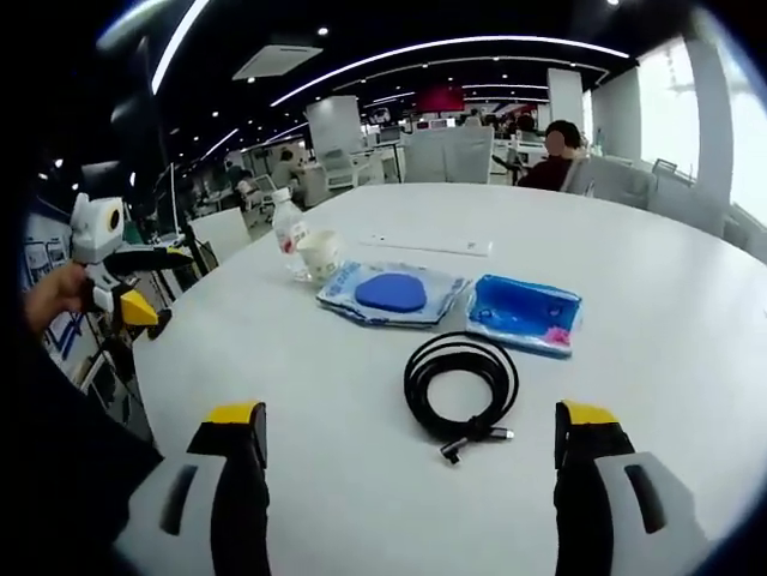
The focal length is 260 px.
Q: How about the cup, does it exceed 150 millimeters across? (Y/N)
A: N
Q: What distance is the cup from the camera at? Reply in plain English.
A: Depth: 395 millimeters.
